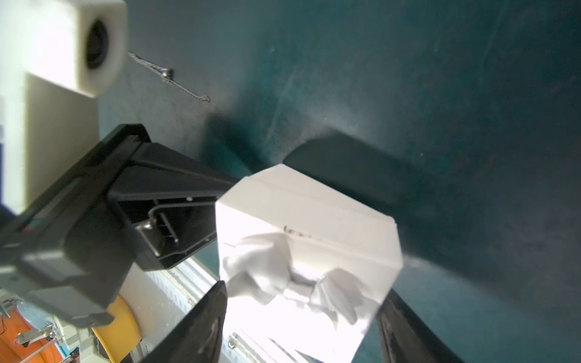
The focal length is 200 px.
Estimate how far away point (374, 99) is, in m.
0.093
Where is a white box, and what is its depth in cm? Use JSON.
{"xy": [336, 233], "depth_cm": 8.2}
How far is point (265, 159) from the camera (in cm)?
13.7
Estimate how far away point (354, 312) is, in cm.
8.1
